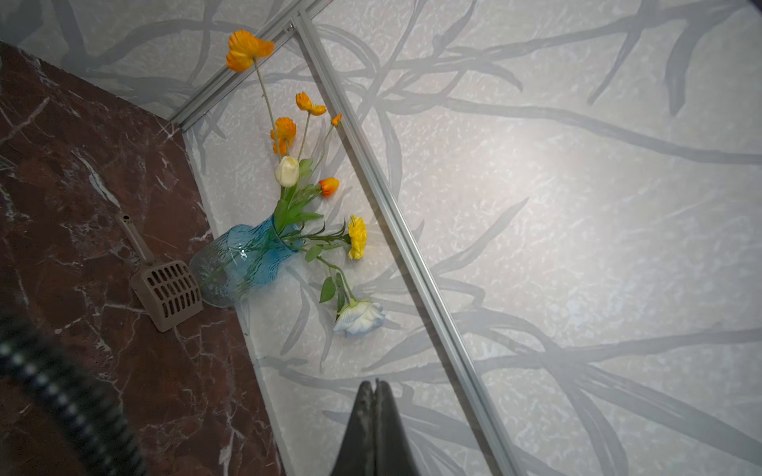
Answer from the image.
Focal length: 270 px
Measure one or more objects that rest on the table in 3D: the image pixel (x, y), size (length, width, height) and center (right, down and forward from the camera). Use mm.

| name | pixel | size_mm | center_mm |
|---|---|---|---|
| brown slotted litter scoop | [170, 294] | [194, 71, 25] | [-378, 45, 429] |

